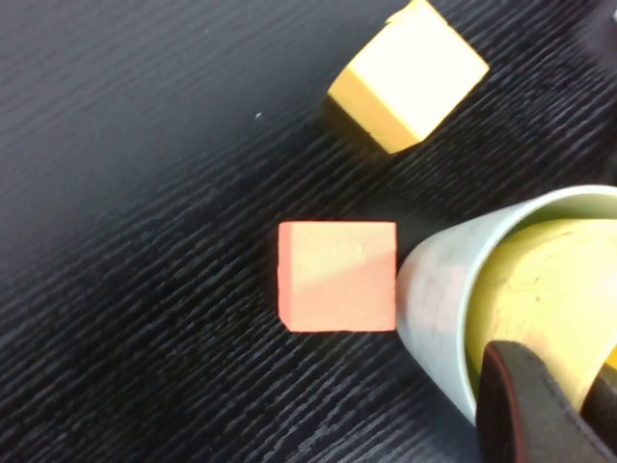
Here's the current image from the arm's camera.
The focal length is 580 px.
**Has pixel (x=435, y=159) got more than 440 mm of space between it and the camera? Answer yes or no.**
no

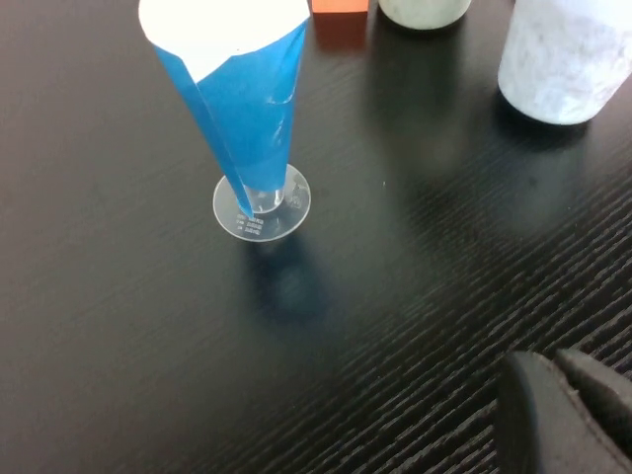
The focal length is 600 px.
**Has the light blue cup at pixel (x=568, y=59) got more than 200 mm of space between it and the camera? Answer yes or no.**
yes

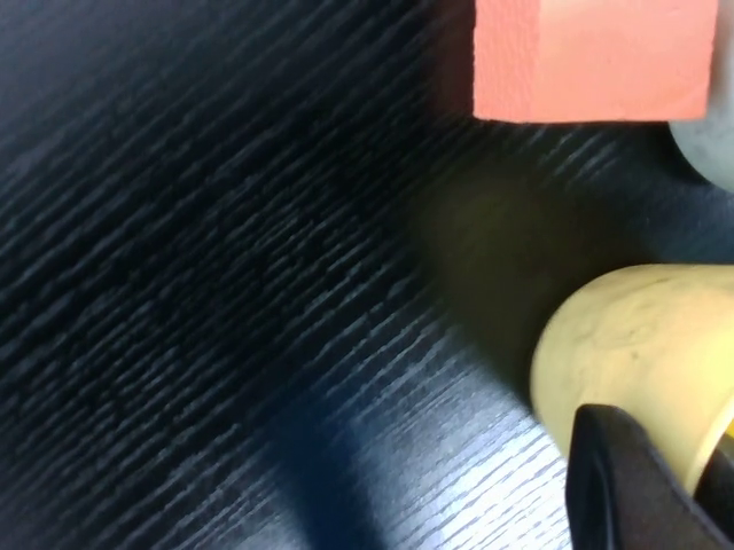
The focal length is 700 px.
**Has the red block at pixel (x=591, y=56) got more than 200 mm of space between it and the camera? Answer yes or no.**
no

